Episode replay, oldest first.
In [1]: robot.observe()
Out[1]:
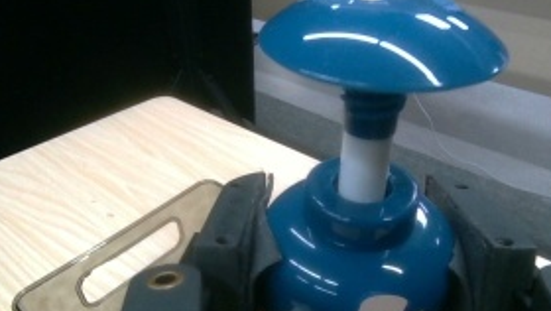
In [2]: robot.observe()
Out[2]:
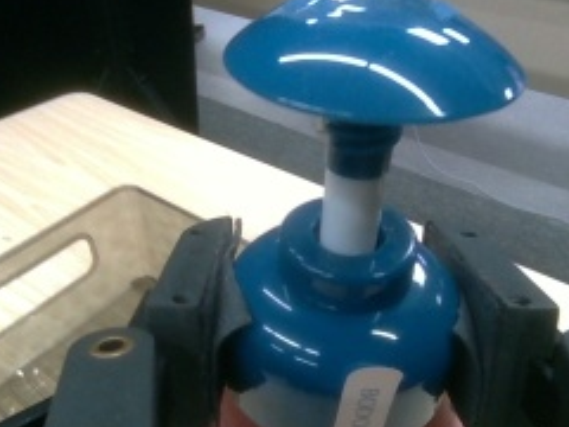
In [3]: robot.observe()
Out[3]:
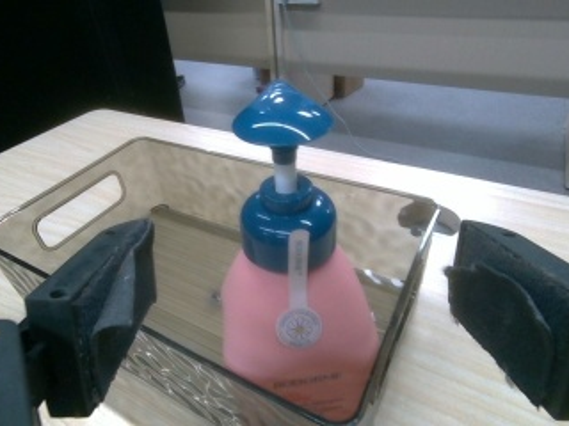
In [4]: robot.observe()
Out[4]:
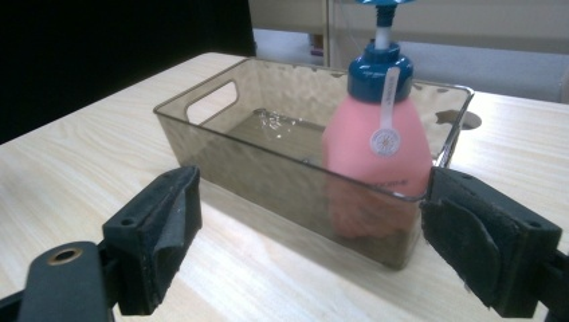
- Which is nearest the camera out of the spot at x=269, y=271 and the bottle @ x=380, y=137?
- The bottle @ x=380, y=137.
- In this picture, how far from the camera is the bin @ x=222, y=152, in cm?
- 25.3 centimetres.
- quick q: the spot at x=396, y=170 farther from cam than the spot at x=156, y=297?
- Yes.
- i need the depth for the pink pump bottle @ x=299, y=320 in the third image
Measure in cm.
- 15.0 centimetres.
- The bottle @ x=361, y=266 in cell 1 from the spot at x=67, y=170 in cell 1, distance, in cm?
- 48.8 centimetres.
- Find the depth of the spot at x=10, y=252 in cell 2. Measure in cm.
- 26.4 centimetres.
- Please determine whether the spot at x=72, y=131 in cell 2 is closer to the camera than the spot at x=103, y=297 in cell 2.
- No.
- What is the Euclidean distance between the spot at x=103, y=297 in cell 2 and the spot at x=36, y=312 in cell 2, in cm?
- 4.5 centimetres.
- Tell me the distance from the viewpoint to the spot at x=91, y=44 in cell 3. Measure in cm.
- 116.3 centimetres.
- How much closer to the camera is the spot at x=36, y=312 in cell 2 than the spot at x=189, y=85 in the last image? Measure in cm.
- 24.2 centimetres.
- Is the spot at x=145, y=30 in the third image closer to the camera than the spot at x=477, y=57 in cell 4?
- Yes.
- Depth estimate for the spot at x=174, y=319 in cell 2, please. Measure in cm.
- 6.9 centimetres.
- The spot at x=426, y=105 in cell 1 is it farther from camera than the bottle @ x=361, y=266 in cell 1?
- Yes.
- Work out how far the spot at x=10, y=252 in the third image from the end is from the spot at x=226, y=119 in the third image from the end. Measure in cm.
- 177.9 centimetres.
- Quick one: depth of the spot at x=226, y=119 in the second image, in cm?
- 199.9 centimetres.
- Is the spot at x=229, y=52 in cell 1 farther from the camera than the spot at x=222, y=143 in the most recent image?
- Yes.
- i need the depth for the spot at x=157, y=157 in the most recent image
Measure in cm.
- 36.0 centimetres.
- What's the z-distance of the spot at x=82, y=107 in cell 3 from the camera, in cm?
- 117.3 centimetres.
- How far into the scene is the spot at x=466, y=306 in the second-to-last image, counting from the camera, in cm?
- 9.4 centimetres.
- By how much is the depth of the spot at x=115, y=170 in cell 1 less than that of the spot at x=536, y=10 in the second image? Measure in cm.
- 82.0 centimetres.
